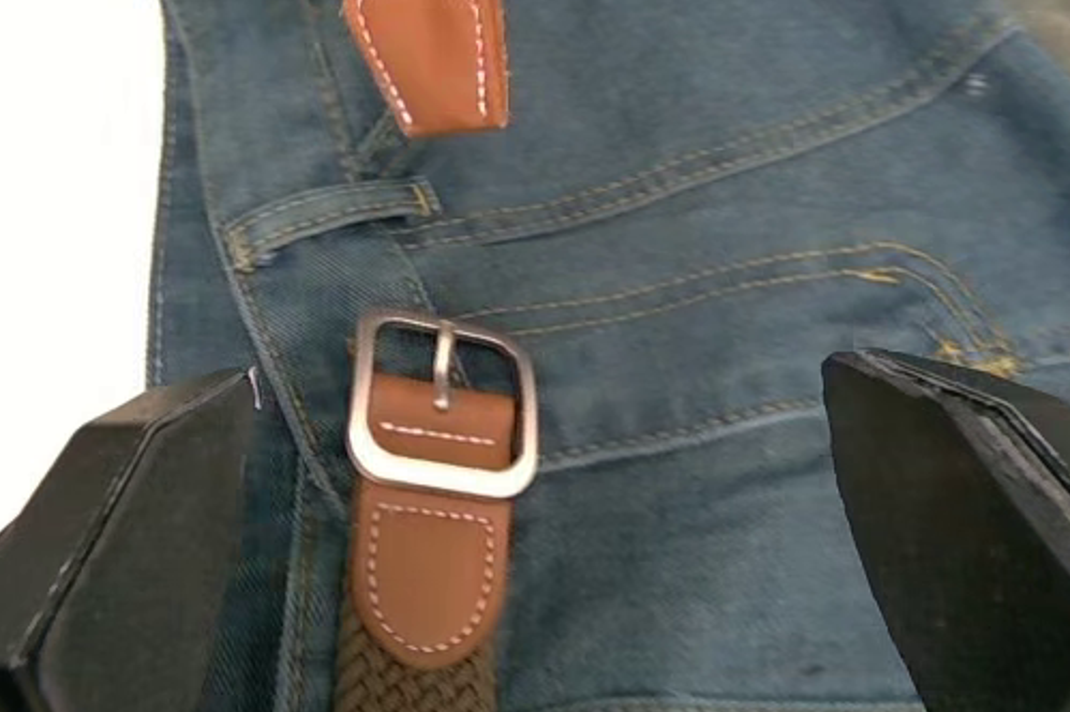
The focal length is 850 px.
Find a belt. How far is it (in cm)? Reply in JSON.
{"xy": [447, 455], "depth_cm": 15.1}
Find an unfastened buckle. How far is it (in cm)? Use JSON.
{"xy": [384, 466], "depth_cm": 14.6}
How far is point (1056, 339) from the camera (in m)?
0.191
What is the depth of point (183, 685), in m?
0.078
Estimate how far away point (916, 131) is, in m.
0.210
